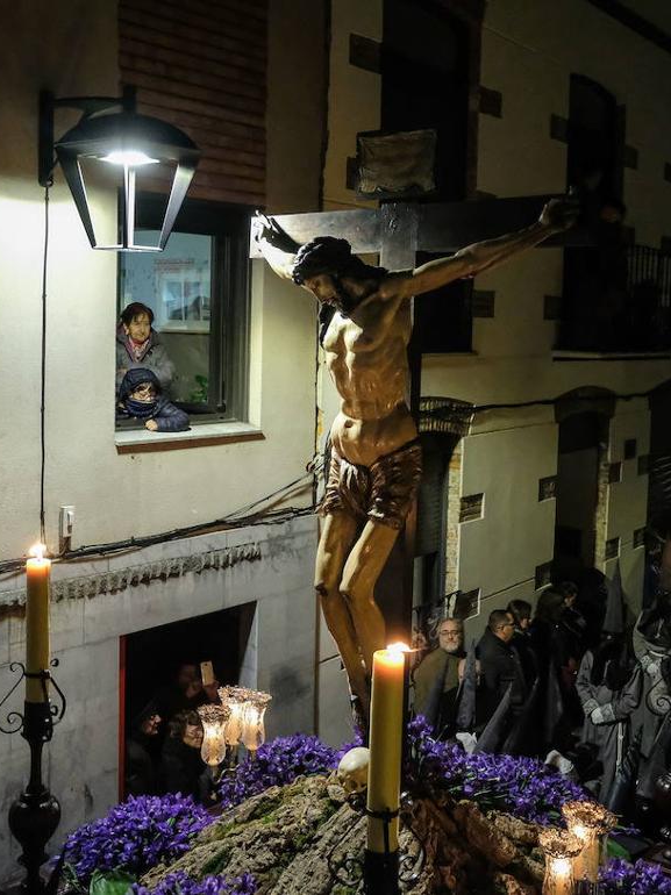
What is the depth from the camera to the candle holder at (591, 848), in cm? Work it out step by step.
Edge pixels: (585, 801), (599, 894)
Real span across the line of sight ≈ 40.2 cm
Span in pixels = √((599 − 585)² + (894 − 801)²) = 94 px
Focal length ≈ 1050 px
Distance = focal length × real span ÷ span in pixels = 1050 × 40.2 ÷ 94 = 449.0 cm
